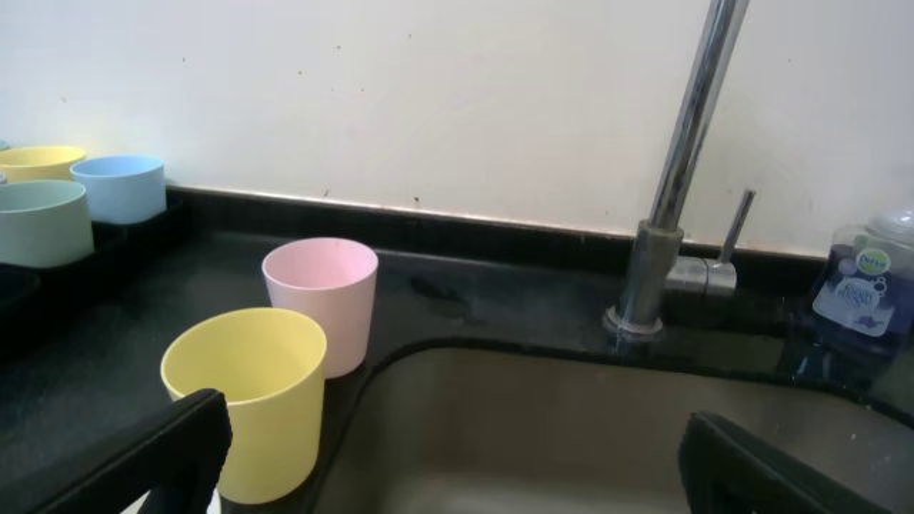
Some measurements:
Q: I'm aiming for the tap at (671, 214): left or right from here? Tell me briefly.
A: Right, judging by the image.
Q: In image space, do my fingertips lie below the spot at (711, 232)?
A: Yes.
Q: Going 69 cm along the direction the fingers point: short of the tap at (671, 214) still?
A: No
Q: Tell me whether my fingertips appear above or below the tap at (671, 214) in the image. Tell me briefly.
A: In the image, the fingertips are below the tap at (671, 214).
